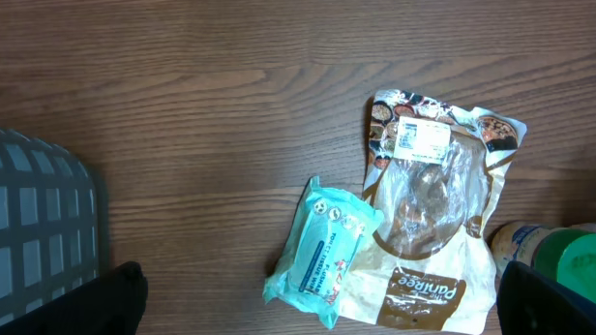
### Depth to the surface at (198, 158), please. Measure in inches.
around 12.5 inches

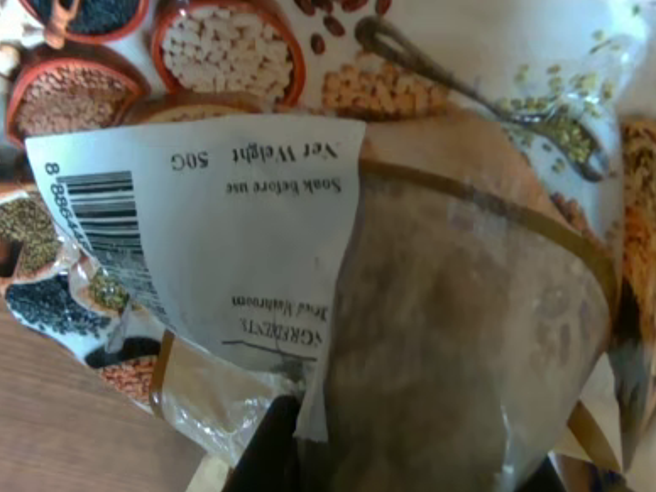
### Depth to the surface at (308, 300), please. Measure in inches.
around 3.2 inches

